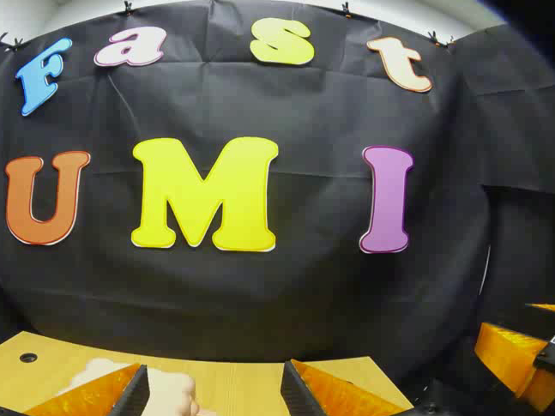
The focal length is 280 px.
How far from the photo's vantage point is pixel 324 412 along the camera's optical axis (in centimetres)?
7.4

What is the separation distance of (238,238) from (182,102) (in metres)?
0.388

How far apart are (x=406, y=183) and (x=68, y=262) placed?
911 mm

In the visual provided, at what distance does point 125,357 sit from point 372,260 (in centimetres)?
69.3

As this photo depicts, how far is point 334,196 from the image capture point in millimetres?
635

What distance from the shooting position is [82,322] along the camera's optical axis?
0.519 m

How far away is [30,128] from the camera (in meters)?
0.502

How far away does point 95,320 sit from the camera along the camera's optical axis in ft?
1.734

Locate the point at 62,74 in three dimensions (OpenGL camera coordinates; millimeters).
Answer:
(-565, 485, -507)

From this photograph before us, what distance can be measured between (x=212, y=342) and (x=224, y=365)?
75 mm

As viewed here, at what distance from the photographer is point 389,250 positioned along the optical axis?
2.127 ft

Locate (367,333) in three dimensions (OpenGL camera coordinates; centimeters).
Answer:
(26.8, -37.3, -65.1)

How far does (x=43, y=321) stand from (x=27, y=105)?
2.419 ft

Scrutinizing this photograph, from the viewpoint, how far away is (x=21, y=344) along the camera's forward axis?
393 millimetres

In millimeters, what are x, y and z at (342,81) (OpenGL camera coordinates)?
(195, 400, -664)

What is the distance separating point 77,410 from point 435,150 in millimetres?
864

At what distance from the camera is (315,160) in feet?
2.077

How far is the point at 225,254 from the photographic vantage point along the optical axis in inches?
23.01
